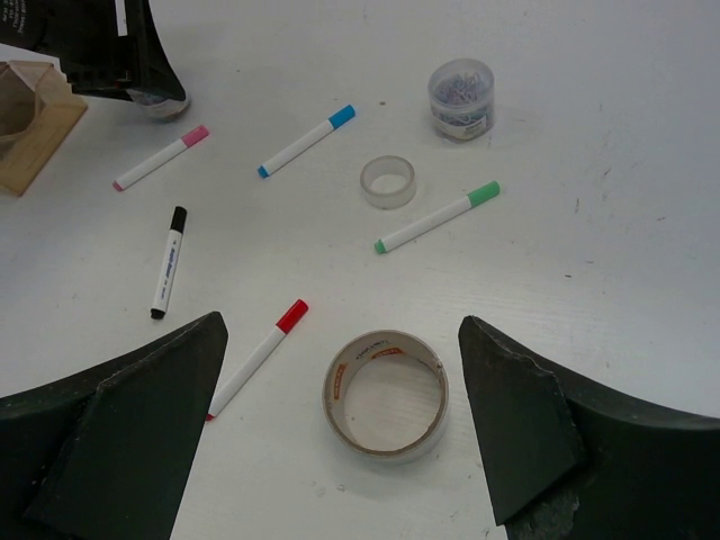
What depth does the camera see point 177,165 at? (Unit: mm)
around 499 mm

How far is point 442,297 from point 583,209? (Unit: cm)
around 14.3 cm

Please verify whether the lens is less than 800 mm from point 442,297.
yep

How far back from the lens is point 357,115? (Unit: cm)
around 47.7 cm

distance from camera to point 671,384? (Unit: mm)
around 299 mm

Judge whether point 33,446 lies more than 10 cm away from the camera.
nope

